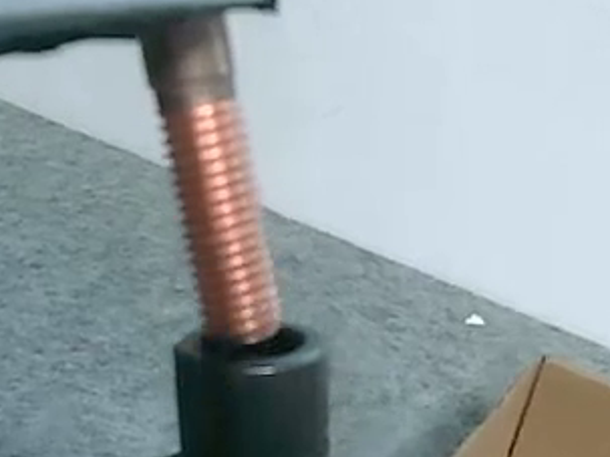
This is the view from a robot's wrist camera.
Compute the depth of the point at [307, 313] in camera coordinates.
17.7 in.
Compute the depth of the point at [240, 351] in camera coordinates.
4.1 in.
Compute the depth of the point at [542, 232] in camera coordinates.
18.8 in.
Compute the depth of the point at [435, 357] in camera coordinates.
17.0 in.
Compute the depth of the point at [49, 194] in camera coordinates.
20.7 in.
